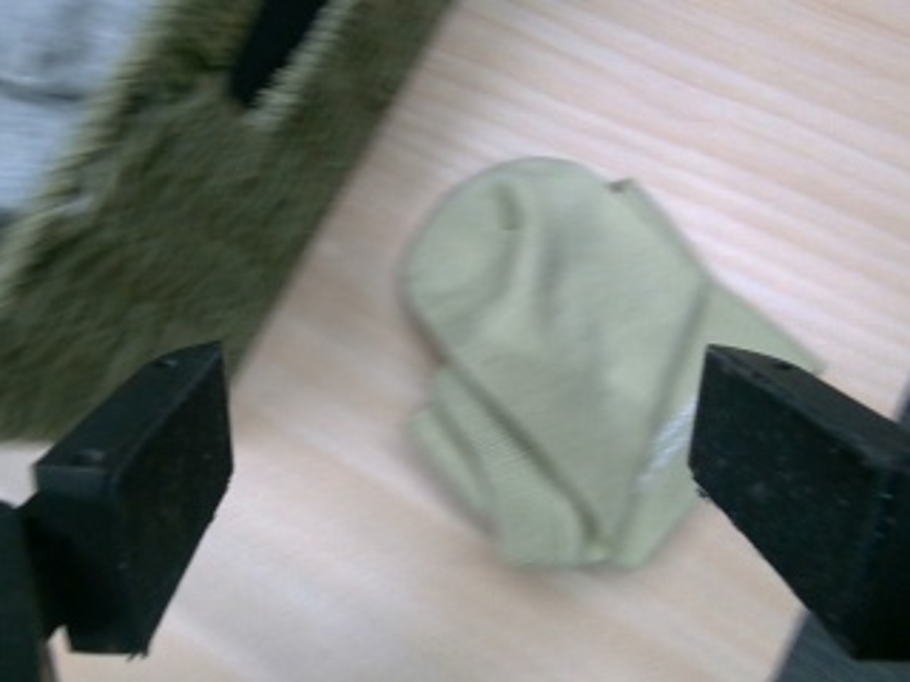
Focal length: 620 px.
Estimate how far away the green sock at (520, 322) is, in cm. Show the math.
Physical size ≈ 12.5 cm
Endpoints: (422, 228), (694, 491)
Apparent size = sqrt((694 - 422)^2 + (491 - 228)^2) = 378 px
Distance = focal length * physical size / apparent size = 620 * 12.5 / 378 = 20.5 cm
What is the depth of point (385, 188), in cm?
22.5
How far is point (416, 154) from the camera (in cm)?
22.6
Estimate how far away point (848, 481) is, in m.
0.07
